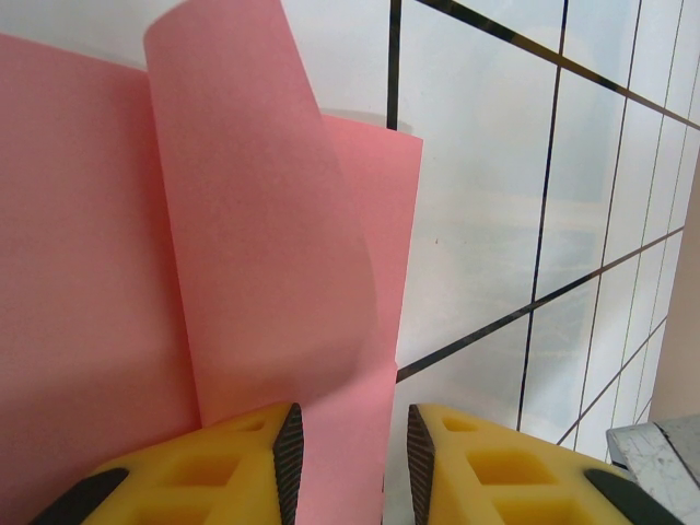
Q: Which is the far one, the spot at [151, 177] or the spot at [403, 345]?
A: the spot at [403, 345]
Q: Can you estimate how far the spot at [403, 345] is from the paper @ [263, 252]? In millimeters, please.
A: 60 millimeters
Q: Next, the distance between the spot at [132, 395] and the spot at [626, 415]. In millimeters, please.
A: 458 millimeters
